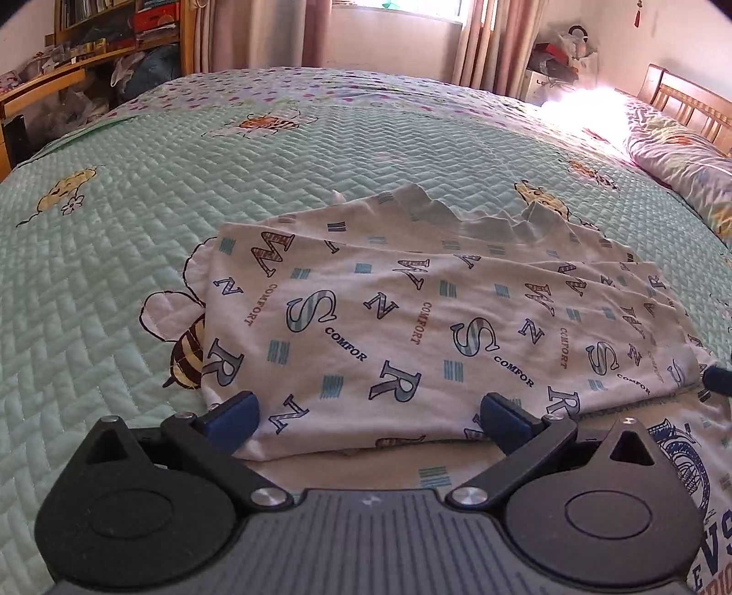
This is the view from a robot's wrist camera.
- camera range to the surface at [250, 132]: 40.9 centimeters
- depth of the white shirt at [412, 320]: 18.0 centimeters
- the bed at [137, 183] range from camera: 28.4 centimeters
- camera range to the surface at [608, 91]: 97.7 centimeters
- depth reading for the surface at [582, 224]: 32.2 centimeters
- the surface at [561, 88] depth (from camera): 145.1 centimeters
- larger camera distance the surface at [628, 442] or the surface at [424, 160]: the surface at [424, 160]
- the surface at [179, 409] z distance from camera: 13.4 centimeters
